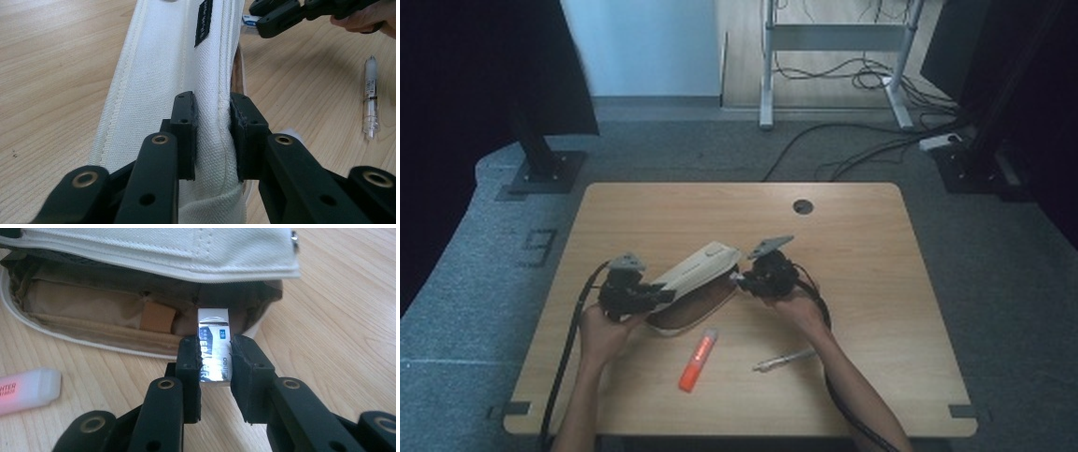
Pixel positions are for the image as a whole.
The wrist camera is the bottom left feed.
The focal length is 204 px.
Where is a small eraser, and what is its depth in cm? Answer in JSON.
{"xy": [214, 344], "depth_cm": 9.0}
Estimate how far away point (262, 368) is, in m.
0.070
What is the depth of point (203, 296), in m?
0.163
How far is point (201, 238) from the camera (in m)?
0.083
